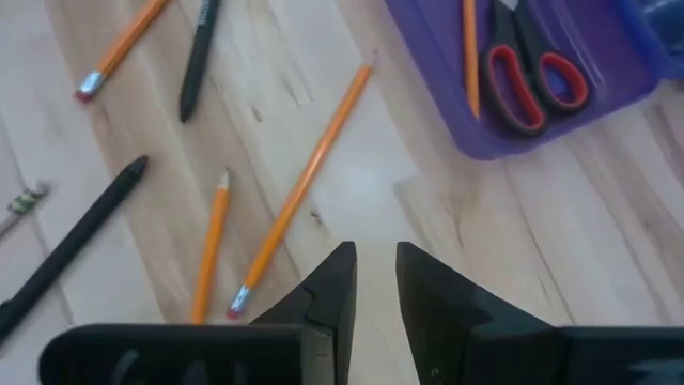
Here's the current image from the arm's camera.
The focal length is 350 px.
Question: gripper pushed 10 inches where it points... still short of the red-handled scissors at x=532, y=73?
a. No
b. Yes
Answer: a. No

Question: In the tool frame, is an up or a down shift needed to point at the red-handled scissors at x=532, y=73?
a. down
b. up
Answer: b. up

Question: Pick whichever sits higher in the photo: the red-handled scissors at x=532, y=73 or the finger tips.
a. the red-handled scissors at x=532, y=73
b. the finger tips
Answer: a. the red-handled scissors at x=532, y=73

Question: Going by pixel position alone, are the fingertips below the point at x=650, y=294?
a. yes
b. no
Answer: b. no

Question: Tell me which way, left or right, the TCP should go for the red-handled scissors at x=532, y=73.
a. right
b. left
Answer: a. right

